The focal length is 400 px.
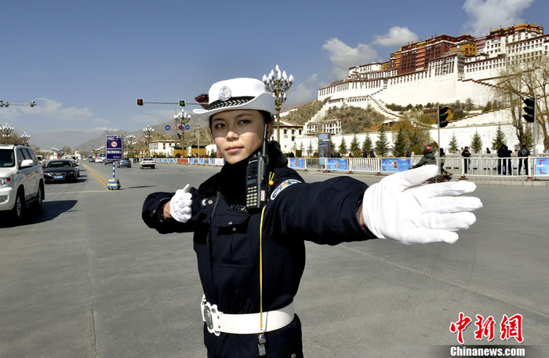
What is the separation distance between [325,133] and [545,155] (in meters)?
15.9

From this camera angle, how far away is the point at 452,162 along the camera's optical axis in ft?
85.4

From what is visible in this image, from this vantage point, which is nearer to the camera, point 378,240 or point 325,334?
point 325,334

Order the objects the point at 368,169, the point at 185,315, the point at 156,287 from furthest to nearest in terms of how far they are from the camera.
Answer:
the point at 368,169, the point at 156,287, the point at 185,315

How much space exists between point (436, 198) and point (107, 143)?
867 inches

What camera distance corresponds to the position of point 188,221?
1808 millimetres

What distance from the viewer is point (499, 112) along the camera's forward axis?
6675 cm

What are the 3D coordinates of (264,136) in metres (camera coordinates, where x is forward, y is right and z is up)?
(1.68, -0.04, 0.18)

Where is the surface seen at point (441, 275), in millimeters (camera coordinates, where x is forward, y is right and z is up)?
(5004, 2104, -1223)

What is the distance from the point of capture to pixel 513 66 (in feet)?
117

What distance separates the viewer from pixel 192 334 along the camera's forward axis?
140 inches

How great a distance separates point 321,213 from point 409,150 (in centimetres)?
6898

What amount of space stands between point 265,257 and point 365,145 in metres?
78.1

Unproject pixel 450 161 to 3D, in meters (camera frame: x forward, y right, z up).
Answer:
(26.09, 11.59, 1.16)

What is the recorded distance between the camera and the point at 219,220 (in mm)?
1560

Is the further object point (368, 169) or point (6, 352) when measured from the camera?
point (368, 169)

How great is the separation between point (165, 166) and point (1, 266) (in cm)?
5757

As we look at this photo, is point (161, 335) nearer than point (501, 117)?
Yes

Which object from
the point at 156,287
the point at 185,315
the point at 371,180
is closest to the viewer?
the point at 185,315

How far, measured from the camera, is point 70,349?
131 inches

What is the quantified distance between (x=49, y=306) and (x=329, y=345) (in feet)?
10.1

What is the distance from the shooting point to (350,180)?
1.31 metres

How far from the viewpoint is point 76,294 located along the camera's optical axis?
4664mm
